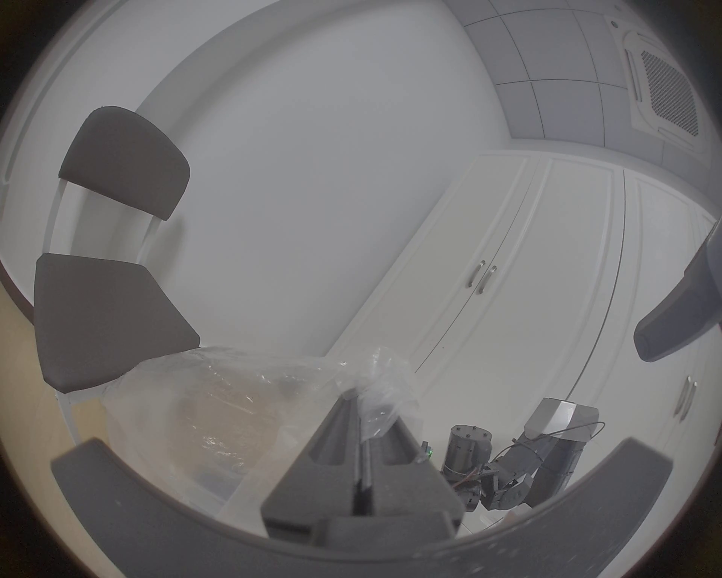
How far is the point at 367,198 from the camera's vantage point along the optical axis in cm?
91.1

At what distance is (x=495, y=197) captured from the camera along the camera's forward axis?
66.5cm

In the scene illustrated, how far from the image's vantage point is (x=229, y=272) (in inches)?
28.56

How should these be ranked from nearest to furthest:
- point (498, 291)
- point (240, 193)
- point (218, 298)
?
point (498, 291)
point (240, 193)
point (218, 298)

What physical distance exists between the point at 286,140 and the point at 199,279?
2.184 feet

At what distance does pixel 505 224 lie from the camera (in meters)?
0.596

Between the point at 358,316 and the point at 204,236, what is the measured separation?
734 millimetres

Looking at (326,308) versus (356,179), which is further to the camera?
(326,308)

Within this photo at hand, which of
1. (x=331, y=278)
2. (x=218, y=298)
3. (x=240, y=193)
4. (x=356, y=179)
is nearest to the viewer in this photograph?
(x=240, y=193)

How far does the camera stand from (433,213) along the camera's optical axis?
0.871 meters

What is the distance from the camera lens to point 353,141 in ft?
2.470

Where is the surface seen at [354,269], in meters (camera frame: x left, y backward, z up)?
(0.034, -1.048, 0.108)

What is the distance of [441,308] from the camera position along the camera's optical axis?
640 millimetres

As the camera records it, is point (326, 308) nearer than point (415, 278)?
No

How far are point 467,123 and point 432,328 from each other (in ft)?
4.768

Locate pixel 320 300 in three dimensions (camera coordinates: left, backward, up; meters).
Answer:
(0.208, -1.016, -0.055)

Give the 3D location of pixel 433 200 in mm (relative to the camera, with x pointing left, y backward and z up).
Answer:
(-467, -1126, 564)

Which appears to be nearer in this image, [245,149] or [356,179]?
[245,149]

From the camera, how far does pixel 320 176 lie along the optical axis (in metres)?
0.761

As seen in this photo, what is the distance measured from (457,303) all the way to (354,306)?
650 mm

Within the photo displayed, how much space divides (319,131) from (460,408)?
111.8 centimetres

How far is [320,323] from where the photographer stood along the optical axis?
1076mm

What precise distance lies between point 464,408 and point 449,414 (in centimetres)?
4.7
